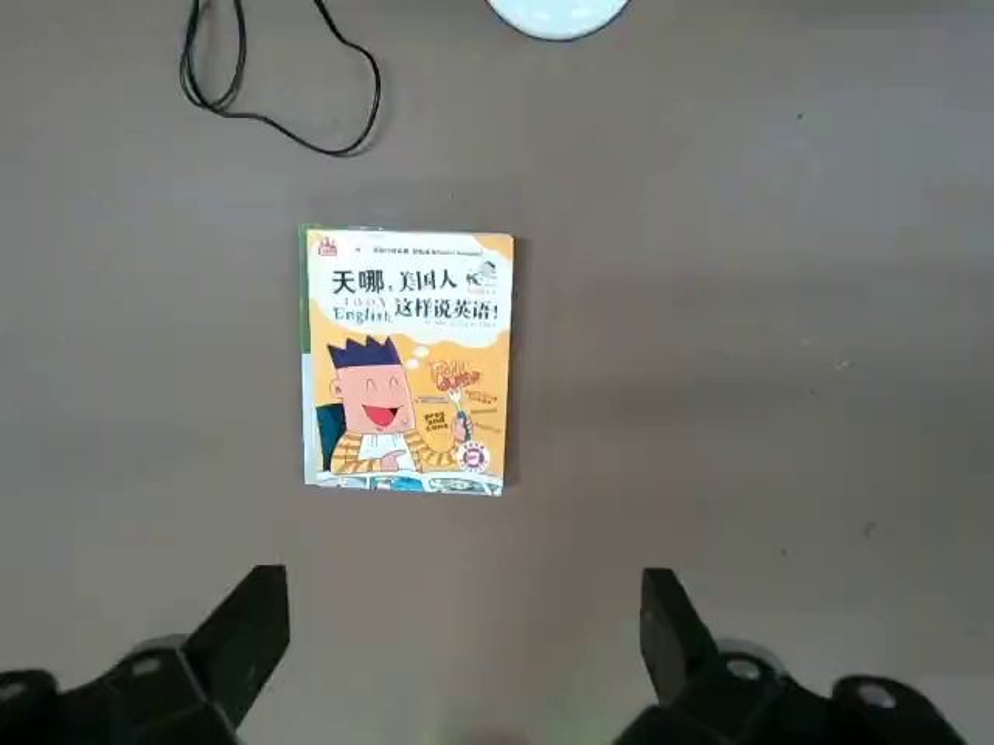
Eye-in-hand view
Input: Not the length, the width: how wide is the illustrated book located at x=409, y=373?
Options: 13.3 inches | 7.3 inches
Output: 7.3 inches
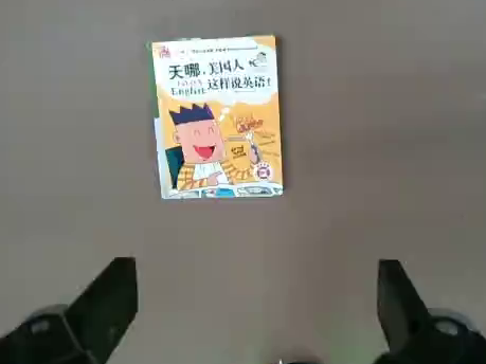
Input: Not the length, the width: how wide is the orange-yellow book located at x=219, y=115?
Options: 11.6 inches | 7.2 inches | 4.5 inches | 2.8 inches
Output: 7.2 inches
